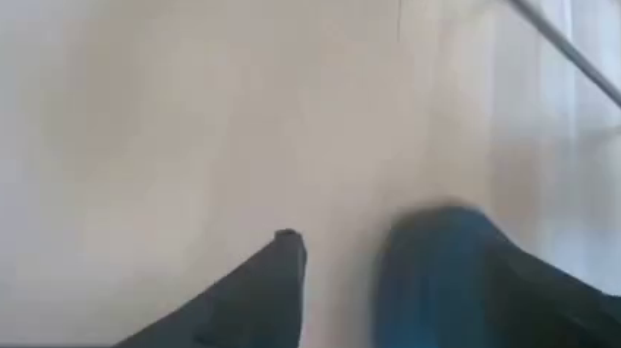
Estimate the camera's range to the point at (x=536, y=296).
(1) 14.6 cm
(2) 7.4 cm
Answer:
2
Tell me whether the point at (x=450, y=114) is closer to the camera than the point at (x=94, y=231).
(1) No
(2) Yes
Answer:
1
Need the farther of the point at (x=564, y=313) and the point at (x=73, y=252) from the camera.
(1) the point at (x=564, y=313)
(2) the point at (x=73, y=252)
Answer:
2
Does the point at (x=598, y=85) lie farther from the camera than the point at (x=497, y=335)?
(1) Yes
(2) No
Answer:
1
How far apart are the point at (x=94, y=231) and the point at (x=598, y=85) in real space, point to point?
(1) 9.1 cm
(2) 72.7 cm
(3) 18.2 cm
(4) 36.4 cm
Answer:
4
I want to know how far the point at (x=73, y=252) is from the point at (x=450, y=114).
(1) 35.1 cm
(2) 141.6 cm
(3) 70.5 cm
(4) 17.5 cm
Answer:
4
